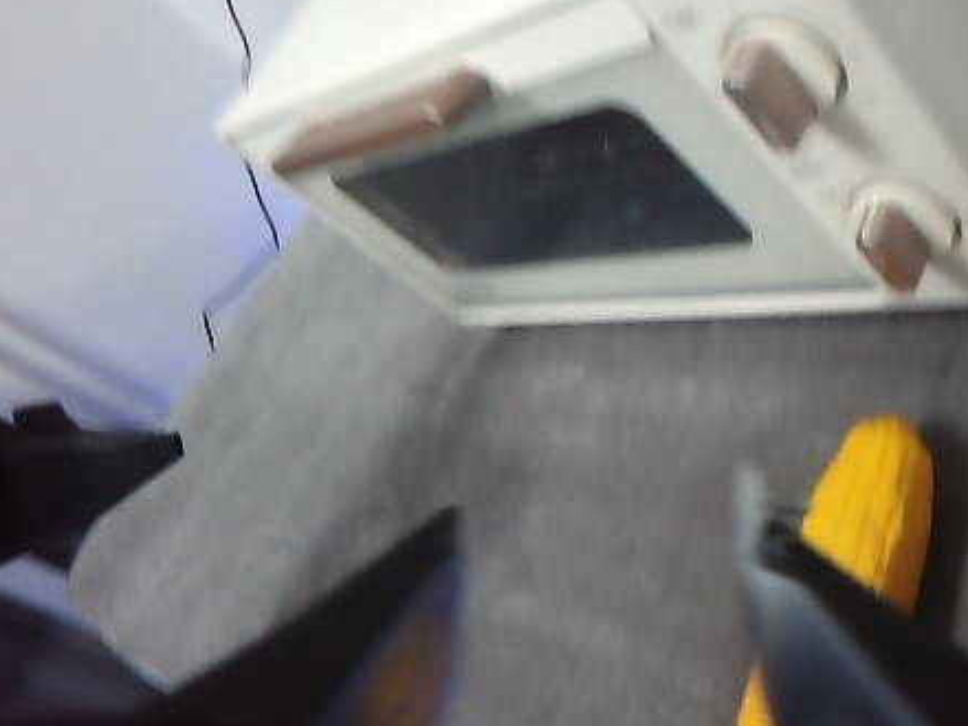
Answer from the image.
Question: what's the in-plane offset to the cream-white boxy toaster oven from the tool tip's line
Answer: 5 millimeters to the right, then 39 millimeters up

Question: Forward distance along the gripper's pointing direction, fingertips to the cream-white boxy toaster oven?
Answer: ~214 millimeters

